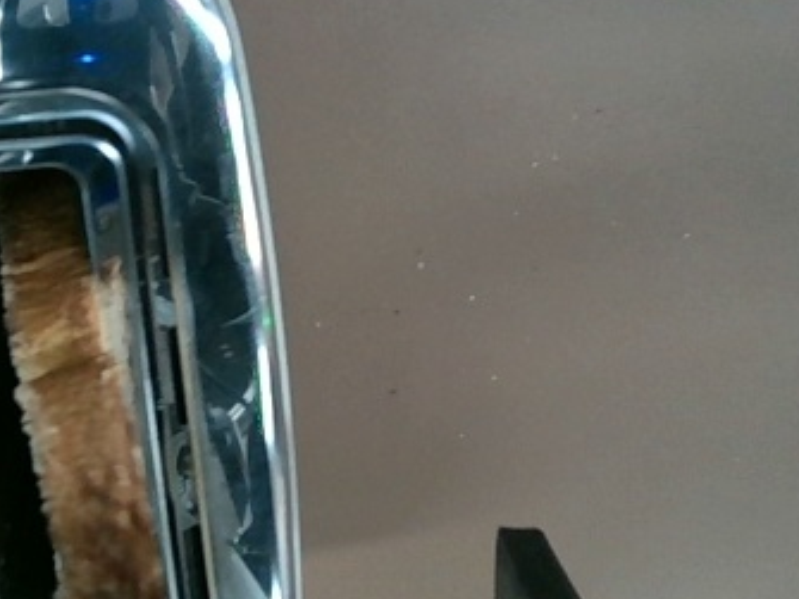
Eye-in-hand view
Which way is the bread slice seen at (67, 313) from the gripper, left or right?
left
